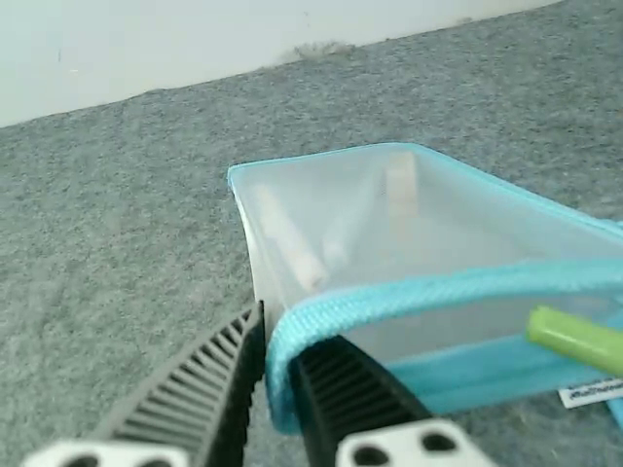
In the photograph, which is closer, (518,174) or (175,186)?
(518,174)

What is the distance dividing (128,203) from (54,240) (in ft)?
0.180

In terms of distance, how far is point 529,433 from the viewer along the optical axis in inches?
6.95

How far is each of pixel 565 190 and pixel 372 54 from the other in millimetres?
230

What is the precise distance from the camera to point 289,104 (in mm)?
379

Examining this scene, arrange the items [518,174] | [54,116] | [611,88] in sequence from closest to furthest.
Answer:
1. [518,174]
2. [611,88]
3. [54,116]

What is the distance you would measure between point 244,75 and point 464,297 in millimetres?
375

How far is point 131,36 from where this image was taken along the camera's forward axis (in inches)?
15.74

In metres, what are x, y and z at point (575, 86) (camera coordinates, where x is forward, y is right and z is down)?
(0.331, 0.200, -0.111)

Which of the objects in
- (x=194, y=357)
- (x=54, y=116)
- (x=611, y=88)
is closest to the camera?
(x=194, y=357)

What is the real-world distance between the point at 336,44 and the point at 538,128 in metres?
0.213

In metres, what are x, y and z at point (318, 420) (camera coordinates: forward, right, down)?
(0.087, 0.002, 0.037)

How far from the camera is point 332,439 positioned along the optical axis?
8.1cm

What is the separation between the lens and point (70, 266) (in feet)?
0.944

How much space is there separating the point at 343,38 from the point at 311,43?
3.1 cm

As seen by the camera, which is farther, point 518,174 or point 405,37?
point 405,37

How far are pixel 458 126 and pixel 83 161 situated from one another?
0.304 meters

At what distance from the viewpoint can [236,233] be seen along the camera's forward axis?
28.2 cm

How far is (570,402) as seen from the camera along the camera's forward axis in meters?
0.181

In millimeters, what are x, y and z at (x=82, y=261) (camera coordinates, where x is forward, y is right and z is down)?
(289, -149, 18)

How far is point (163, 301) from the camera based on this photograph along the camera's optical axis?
254mm

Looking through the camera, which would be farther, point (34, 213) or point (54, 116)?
point (54, 116)

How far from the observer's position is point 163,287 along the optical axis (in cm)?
26.2
